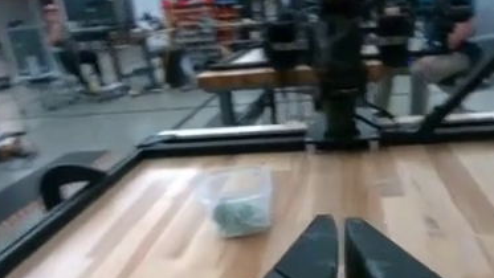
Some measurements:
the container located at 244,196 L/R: left
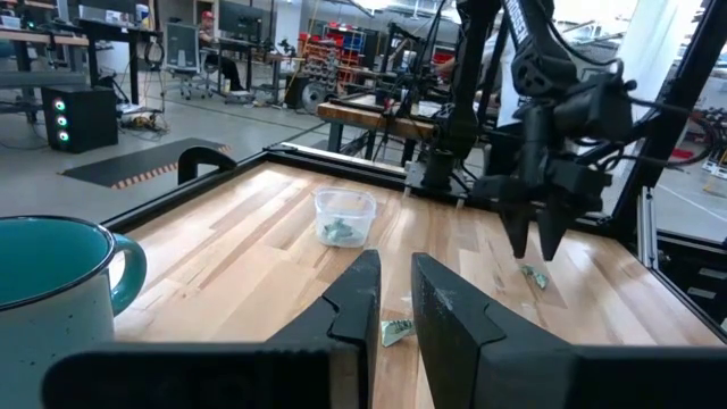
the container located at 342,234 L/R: left
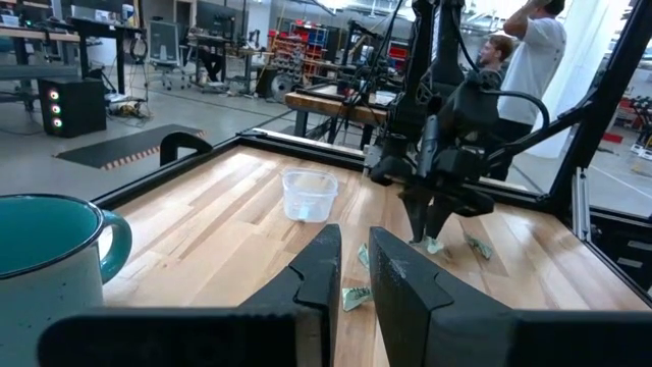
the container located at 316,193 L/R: left
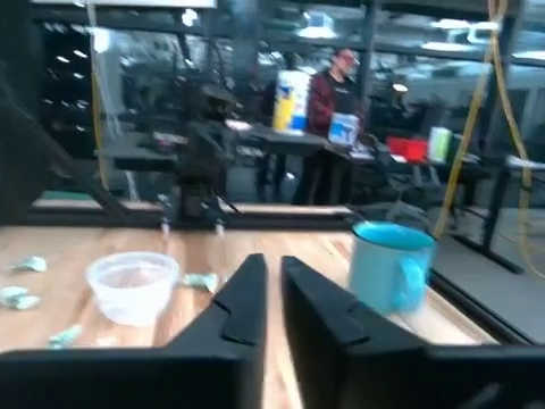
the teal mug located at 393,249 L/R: right
